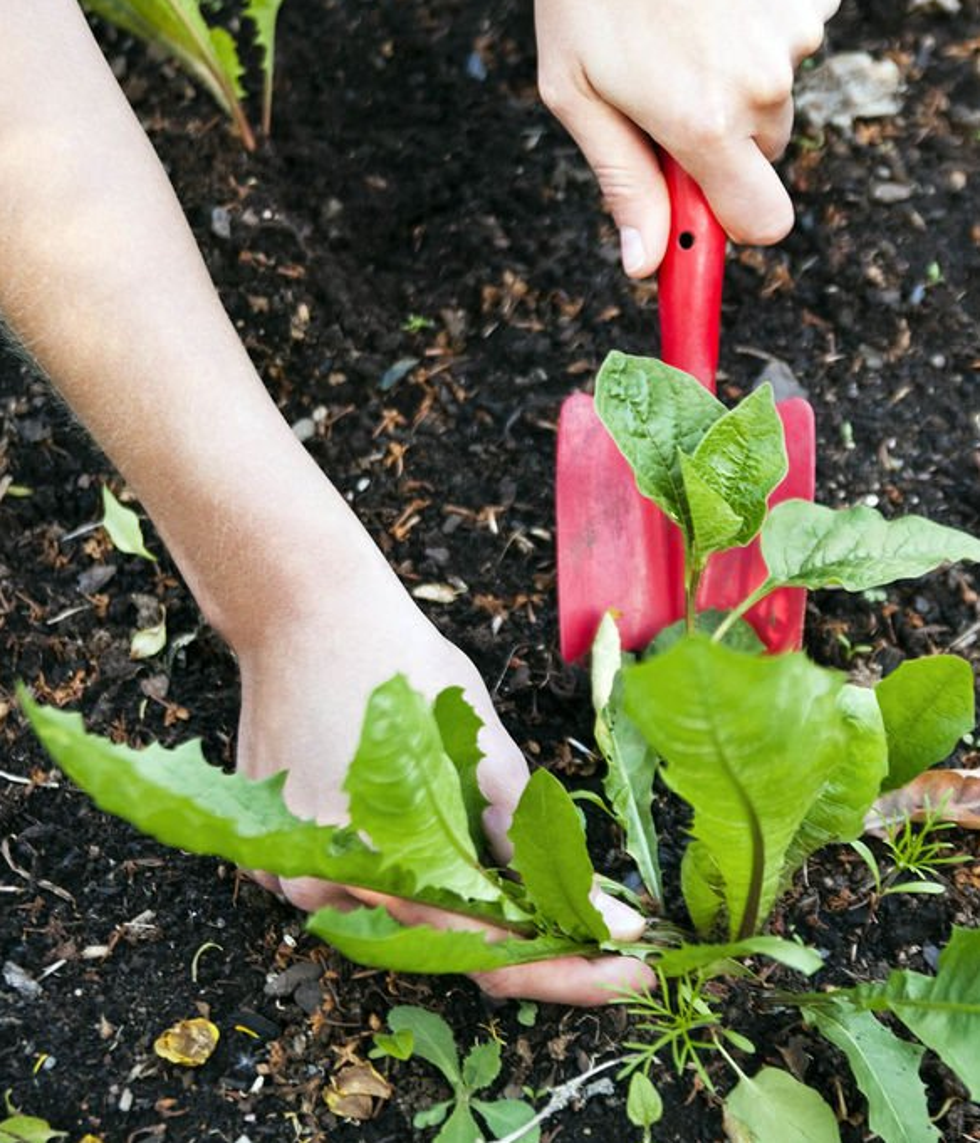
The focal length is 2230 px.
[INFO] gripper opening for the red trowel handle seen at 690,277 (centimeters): 2.0
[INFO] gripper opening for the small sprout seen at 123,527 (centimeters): 1.1
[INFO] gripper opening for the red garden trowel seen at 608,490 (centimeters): 8.1
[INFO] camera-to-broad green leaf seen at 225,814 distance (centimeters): 55.5
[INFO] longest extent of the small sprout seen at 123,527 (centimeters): 3.0
